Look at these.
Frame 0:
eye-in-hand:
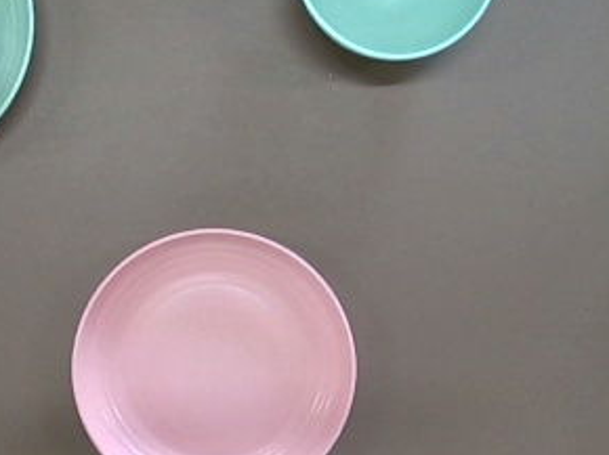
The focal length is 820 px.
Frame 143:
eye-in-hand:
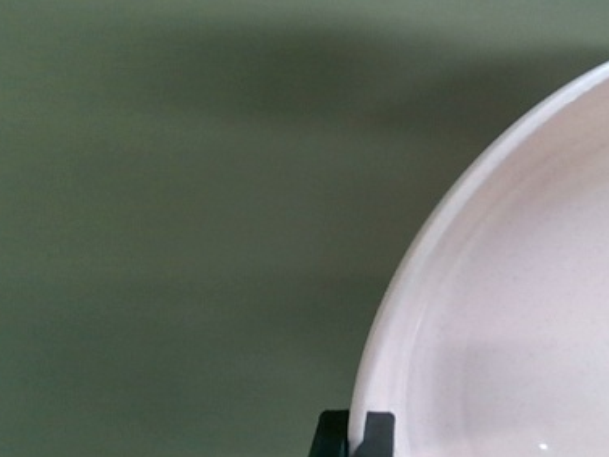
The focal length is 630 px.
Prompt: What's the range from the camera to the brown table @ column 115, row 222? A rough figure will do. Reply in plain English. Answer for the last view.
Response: The estimated depth of the brown table @ column 115, row 222 from the camera is 10 inches.

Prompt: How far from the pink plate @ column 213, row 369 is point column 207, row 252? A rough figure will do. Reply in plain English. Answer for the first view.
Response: A string stretched from point column 207, row 252 to the pink plate @ column 213, row 369 would measure 3 inches.

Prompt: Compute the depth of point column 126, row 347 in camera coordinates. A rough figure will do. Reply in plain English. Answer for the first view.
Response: Seen from the camera, point column 126, row 347 lies at a depth of 23 inches.

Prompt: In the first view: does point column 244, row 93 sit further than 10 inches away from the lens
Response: yes

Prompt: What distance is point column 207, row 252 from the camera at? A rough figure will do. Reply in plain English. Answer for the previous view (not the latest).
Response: Measured from the camera, point column 207, row 252 is 23 inches away.

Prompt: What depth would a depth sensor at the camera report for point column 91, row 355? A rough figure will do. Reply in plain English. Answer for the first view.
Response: The depth at point column 91, row 355 is 22 inches.

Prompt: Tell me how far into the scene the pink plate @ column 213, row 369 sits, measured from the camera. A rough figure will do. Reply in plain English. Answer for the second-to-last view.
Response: The distance from the camera to the pink plate @ column 213, row 369 is 23 inches.

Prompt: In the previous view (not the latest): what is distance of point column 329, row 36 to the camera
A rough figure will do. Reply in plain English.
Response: From where the picture was taken, point column 329, row 36 is about 23 inches away.

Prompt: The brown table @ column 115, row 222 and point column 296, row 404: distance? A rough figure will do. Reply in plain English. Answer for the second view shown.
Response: The Euclidean distance from the brown table @ column 115, row 222 to point column 296, row 404 measures 5 inches.

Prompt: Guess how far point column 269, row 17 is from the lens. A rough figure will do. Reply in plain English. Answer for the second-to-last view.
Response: The camera is separated from point column 269, row 17 by 23 inches.

